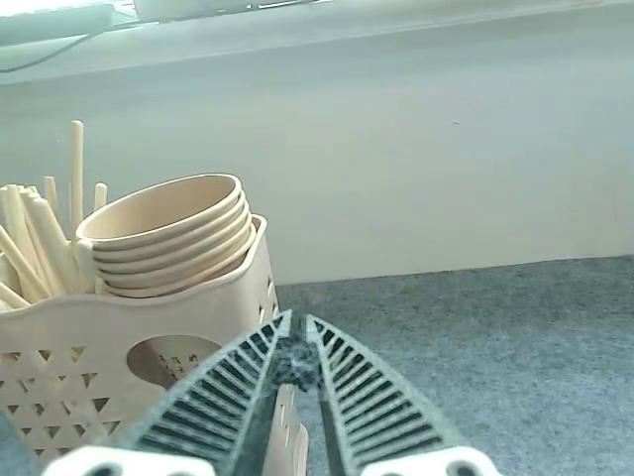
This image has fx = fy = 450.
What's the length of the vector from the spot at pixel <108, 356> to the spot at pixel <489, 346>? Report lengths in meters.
Estimated: 0.28 meters.
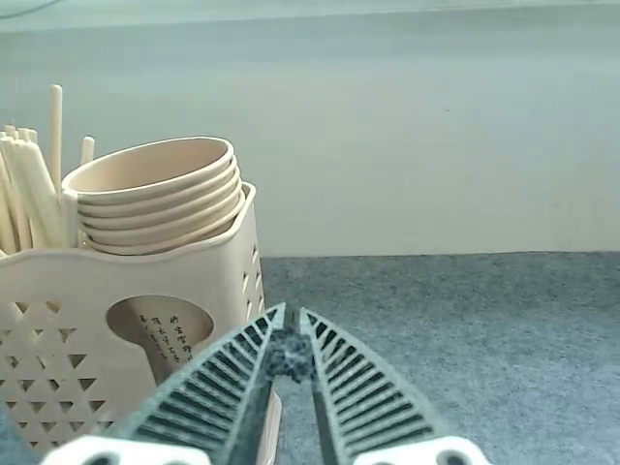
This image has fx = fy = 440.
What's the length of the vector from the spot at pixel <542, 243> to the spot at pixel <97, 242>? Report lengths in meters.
Estimated: 0.44 meters.
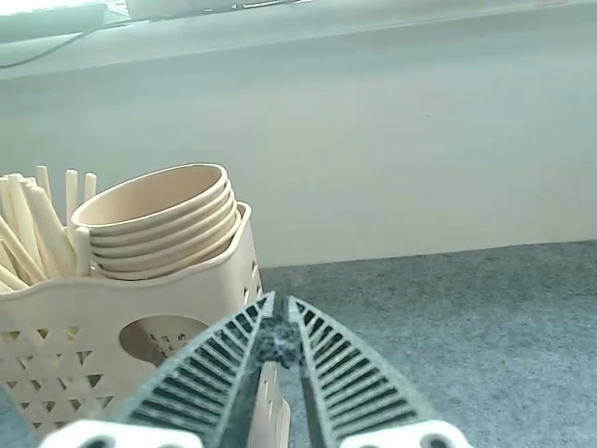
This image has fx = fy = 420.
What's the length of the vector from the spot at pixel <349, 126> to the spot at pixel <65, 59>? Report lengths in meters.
Estimated: 0.27 meters.
